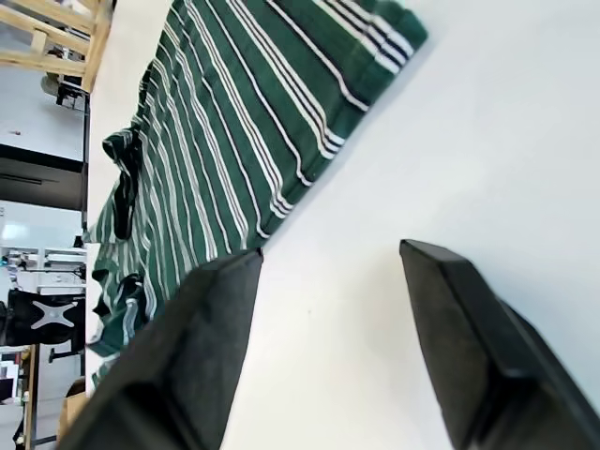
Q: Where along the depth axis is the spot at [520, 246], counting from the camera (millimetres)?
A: Roughly 81 mm.
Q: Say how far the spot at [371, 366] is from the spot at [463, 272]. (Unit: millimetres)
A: Roughly 52 mm.
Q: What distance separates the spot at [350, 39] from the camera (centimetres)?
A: Roughly 12.3 cm.
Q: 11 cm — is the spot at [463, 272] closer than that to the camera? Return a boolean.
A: True
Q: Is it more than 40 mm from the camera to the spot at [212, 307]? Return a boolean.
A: True
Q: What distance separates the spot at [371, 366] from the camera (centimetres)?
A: Roughly 10.2 cm.
